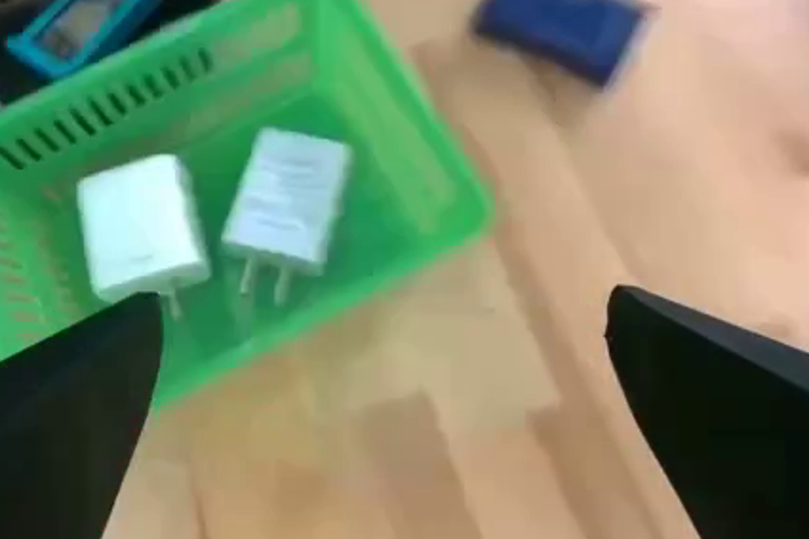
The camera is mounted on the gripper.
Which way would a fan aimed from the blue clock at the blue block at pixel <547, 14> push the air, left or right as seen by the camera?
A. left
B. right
B

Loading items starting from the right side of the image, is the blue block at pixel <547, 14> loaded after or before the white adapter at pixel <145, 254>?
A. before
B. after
A

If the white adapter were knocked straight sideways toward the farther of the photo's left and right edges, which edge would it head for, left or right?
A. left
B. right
B

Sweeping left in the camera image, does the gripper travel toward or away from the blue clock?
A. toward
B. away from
A

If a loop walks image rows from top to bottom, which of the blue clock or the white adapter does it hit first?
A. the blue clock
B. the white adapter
A

